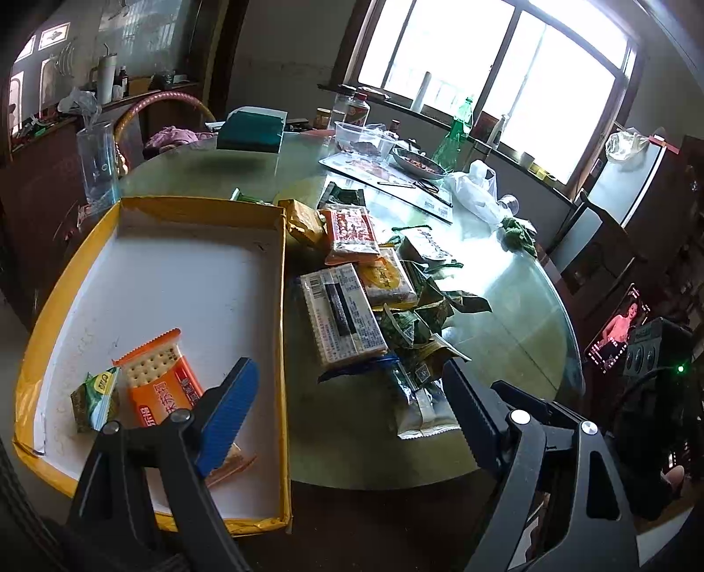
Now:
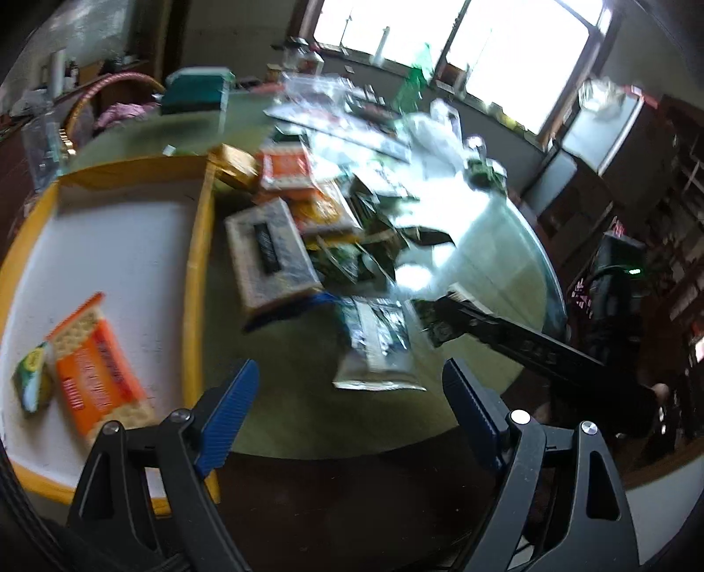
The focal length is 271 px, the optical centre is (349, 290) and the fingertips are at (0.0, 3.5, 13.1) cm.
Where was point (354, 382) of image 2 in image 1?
[413, 432]
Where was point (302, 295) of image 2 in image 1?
[372, 356]
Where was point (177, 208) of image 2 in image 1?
[247, 255]
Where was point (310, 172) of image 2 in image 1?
[373, 237]
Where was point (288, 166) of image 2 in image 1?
[353, 229]
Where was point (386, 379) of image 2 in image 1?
[435, 425]
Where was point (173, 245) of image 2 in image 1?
[247, 293]
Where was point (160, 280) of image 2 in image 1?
[237, 326]
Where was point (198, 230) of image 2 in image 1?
[280, 285]
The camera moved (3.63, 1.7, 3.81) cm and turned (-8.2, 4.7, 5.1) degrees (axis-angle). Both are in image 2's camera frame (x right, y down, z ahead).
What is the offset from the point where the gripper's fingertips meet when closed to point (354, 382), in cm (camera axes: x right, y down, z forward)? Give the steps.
In image 1: (413, 432)
Lens distortion: too large to triangulate
Depth by eye ≈ 17.2 cm
Right of the camera ≈ 0.4 cm
Down from the camera ≈ 6.1 cm
From the fingertips = (right, down, depth) - fingertips = (0.4, 6.1, 17.2) - (0.0, 3.5, 13.1) = (0.4, 2.6, 4.1) cm
Between the fingers? no
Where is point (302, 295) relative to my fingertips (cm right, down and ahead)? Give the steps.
In image 1: (372, 356)
Lens distortion: small
With the camera's turn undone = (372, 356) rotated by (8.2, -4.7, -5.1) degrees = (353, 315)
Disparity in x = 353 - 302 = 51 px
Pixels from centre = 353 - 349 = 4 px
Depth = (focal length × move right - pixels from centre × move ahead) / disparity = (271 × 3.63 - 4 × 3.81) / 51 = (983.73 - 15.24) / 51 = 968.49 / 51 = 19.0 cm
Right of the camera = (x - centre x) × depth / focal length = (302 - 349) × 19.0 / 271 = -3.3 cm
Down from the camera = (y - centre y) × depth / focal length = (295 - 290) × 19.0 / 271 = 0.4 cm
From the fingertips = (right, down, depth) - fingertips = (-3.3, 0.4, 19.0) - (0.0, 3.5, 13.1) = (-3.3, -3.1, 5.9) cm
Between the fingers? no
